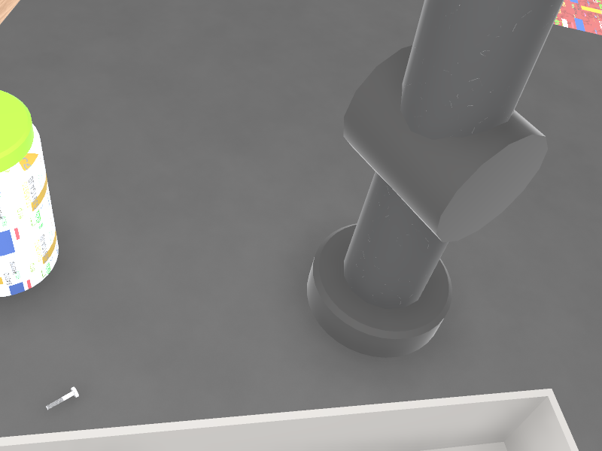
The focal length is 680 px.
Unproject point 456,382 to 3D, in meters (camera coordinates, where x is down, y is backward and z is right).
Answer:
(0.119, -0.512, 0.118)

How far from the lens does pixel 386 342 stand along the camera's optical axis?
0.494 metres

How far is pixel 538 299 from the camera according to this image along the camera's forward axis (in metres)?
0.579

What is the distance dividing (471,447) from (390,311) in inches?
4.34

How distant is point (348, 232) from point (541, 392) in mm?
191

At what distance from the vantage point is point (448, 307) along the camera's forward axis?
1.693 ft

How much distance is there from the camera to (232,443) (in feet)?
1.324

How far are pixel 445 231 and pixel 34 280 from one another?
29.9 centimetres

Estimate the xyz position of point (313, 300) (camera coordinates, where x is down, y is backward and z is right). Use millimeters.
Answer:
(58, -520, 10)

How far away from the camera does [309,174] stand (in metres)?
0.632

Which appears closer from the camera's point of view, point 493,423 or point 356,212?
point 493,423

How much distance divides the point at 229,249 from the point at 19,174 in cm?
18.8

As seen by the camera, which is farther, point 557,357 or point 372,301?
point 557,357

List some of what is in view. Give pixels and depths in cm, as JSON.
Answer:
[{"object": "bolt", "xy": [64, 398], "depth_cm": 44.9}]

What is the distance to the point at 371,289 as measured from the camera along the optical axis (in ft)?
1.610

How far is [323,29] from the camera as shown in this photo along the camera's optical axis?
0.793 metres

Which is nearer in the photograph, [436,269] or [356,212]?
[436,269]

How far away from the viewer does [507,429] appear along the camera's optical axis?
465mm
